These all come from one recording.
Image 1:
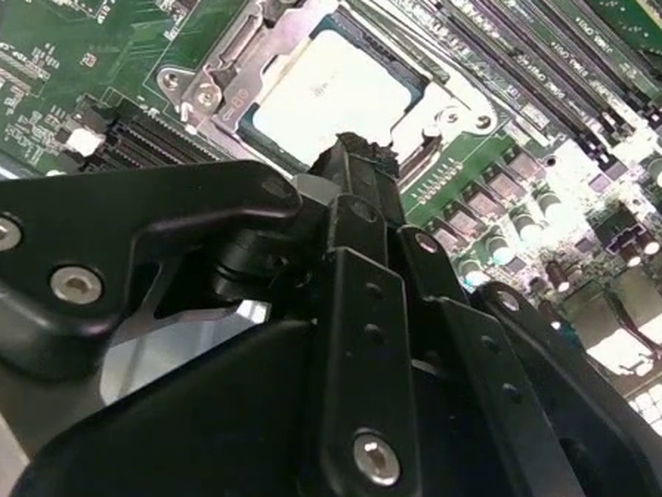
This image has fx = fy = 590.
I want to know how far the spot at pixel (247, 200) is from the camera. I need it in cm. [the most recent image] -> 10.3
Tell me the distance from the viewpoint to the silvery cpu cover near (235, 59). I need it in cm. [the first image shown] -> 18.4
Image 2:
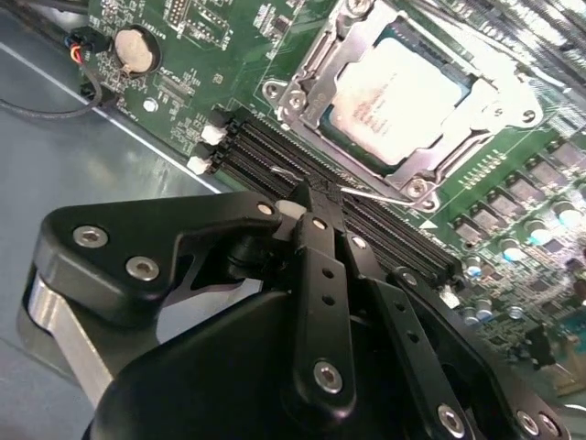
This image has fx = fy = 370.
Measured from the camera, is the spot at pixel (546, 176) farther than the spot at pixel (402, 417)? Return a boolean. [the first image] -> True
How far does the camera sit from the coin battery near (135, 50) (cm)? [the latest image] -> 17.2
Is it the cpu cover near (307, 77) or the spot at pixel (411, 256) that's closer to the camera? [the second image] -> cpu cover near (307, 77)
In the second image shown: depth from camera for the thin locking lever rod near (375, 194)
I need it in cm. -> 18.6
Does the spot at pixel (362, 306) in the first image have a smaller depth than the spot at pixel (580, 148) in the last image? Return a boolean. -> True
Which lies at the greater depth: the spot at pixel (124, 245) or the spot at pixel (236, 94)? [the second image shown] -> spot at pixel (236, 94)
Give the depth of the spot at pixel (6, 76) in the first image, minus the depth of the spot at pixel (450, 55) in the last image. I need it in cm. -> 5.4
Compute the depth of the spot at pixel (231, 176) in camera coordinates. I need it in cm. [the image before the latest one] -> 10.6
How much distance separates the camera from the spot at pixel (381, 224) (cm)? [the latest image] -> 19.2
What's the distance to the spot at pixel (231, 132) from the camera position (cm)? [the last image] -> 17.4
